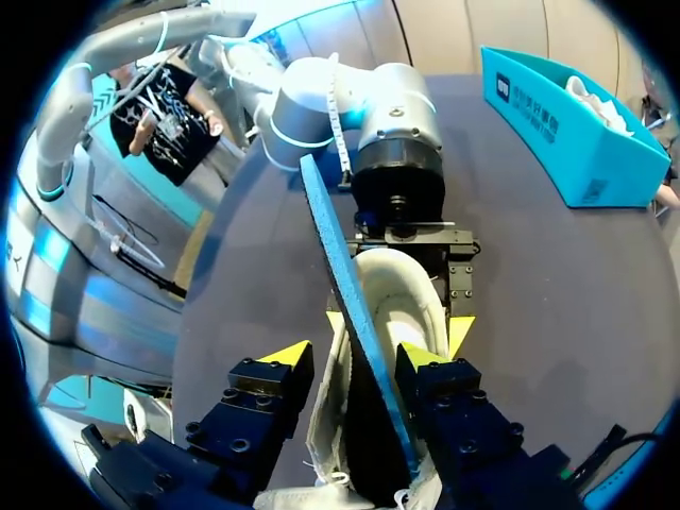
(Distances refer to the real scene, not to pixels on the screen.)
| the point at x=383, y=243 → the point at x=322, y=113 length | 0.164 m |
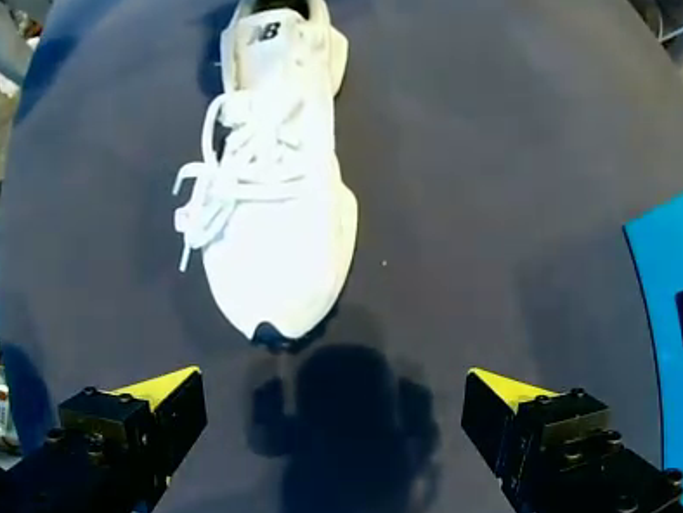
| the point at x=231, y=402 → the point at x=94, y=63 length | 0.410 m |
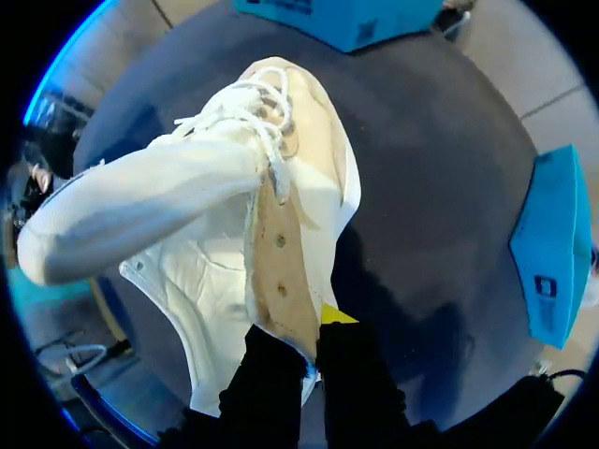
| the point at x=358, y=64 → the point at x=204, y=99 length | 0.240 m |
